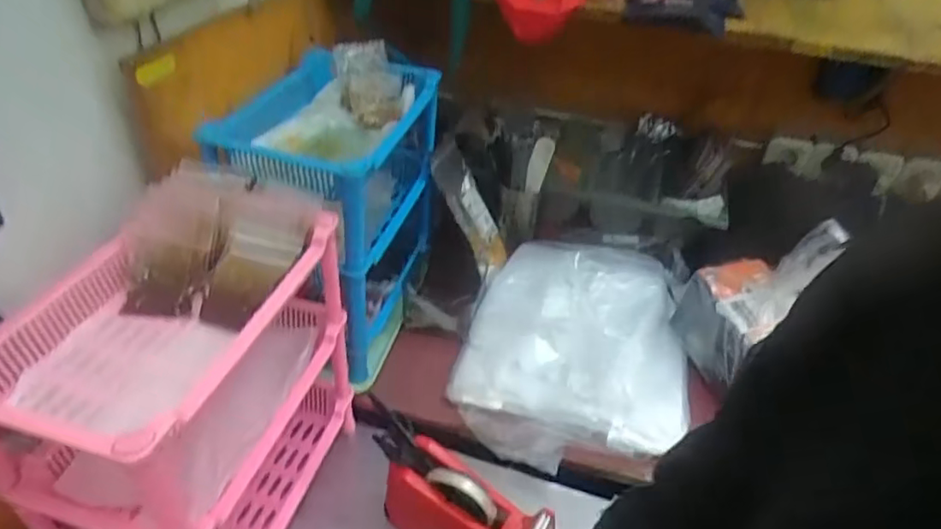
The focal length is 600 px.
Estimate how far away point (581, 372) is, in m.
0.822
